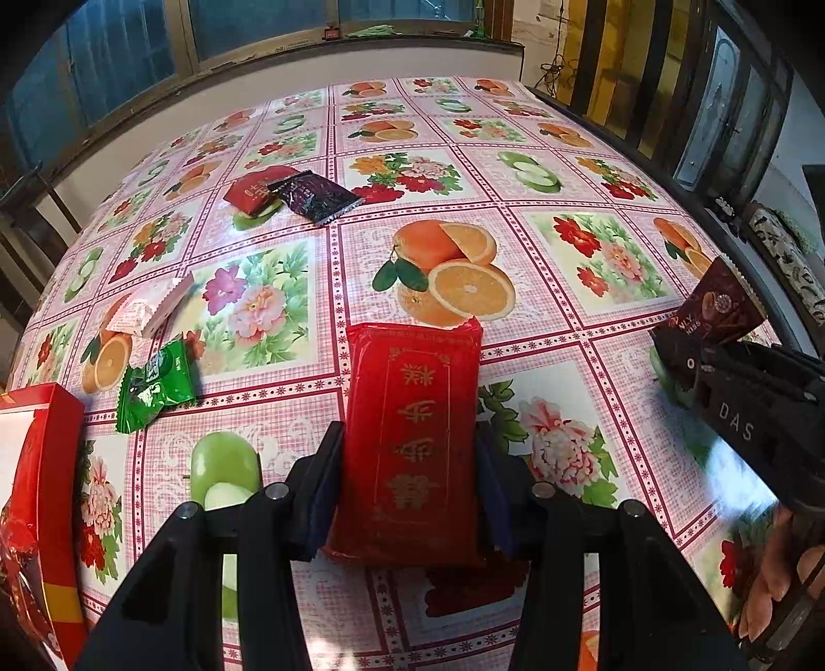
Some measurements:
what depth is the red snack pack at
(A) 66 millimetres (B) 107 millimetres
B
Do you know how wide the red snack pack is?
(A) 29 millimetres (B) 18 millimetres (C) 45 millimetres
C
distance from camera to the tabletop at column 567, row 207?
(A) 380 millimetres (B) 220 millimetres
B
